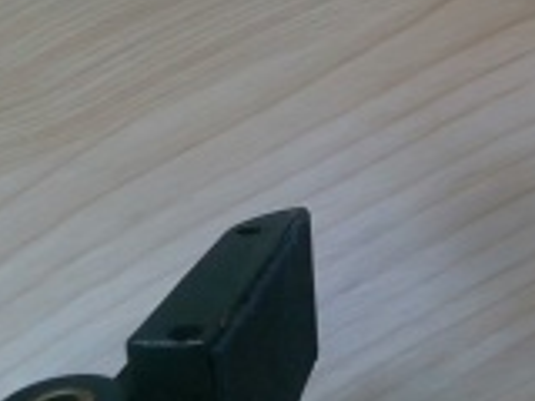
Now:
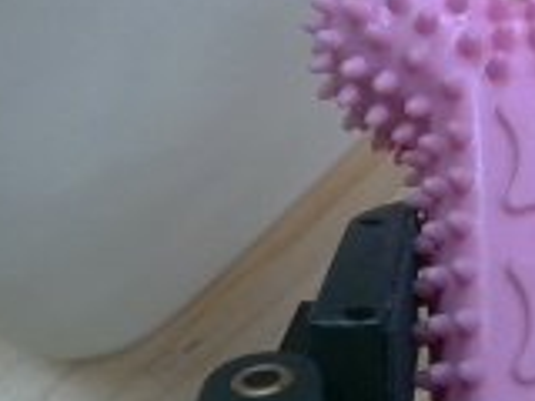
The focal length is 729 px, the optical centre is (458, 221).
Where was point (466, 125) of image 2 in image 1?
out of view
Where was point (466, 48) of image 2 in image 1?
out of view
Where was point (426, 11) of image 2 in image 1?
out of view
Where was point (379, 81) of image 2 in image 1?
out of view
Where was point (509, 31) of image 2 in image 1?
out of view
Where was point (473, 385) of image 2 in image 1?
out of view
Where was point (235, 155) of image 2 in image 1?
out of view
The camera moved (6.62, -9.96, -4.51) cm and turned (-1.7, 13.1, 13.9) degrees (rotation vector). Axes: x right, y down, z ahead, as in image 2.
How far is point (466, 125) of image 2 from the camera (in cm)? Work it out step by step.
Same point in image 1: out of view, so can't triangulate
Depth by eye: about 9.6 cm
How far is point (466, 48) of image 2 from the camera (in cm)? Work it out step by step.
Same point in image 1: out of view, so can't triangulate
Depth by eye: about 10.2 cm
